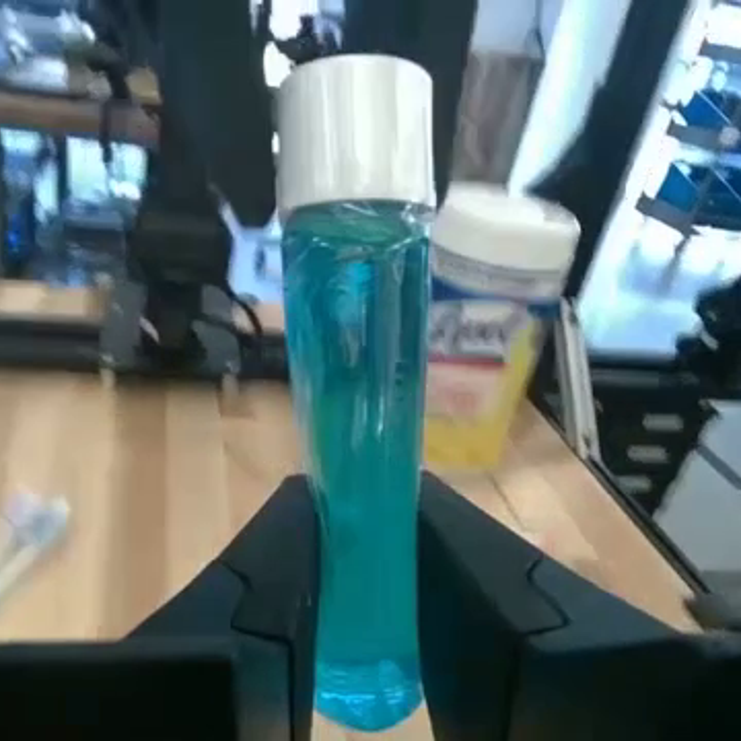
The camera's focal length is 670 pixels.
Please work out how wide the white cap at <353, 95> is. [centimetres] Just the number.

2.1

